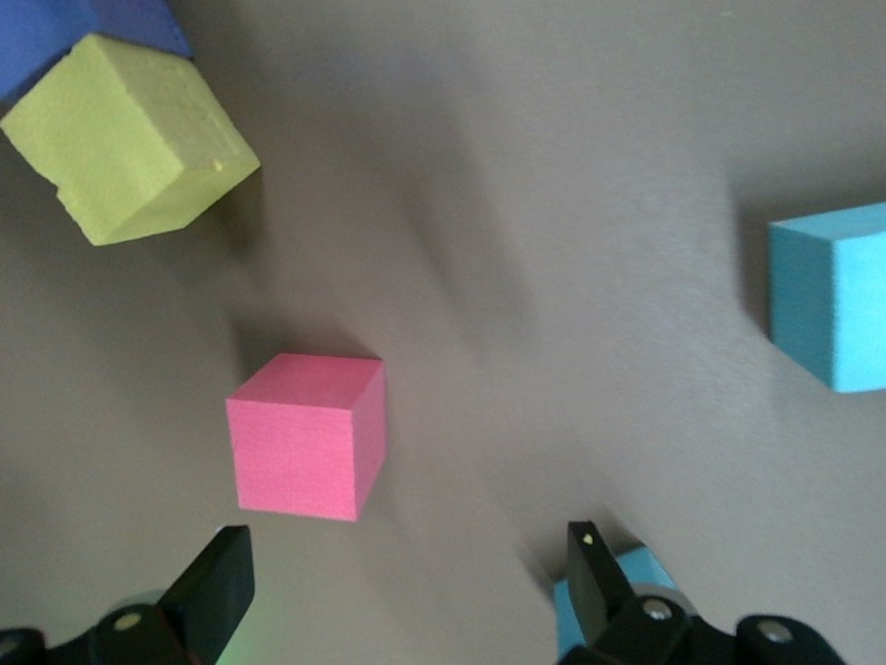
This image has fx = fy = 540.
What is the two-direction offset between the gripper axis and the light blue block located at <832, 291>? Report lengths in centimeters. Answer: right by 15.1 and up by 7.2
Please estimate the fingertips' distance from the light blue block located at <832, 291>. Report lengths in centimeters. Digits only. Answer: 17.0
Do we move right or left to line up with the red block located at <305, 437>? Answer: left
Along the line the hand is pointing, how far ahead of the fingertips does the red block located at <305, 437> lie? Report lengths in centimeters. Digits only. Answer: 7.9
